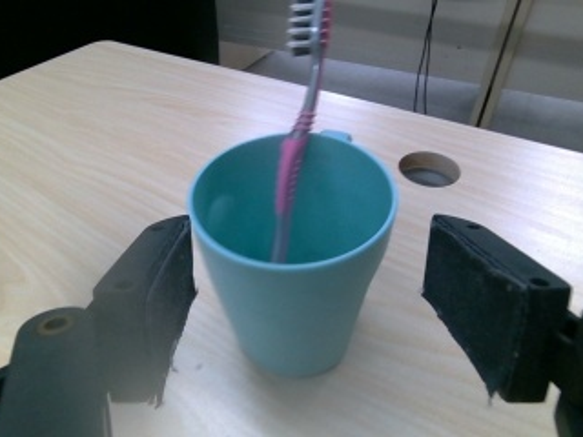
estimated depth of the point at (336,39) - 58 in.
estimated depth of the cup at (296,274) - 5 in.
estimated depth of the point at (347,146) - 7 in.
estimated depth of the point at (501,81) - 51 in.
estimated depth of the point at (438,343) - 9 in.
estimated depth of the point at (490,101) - 53 in.
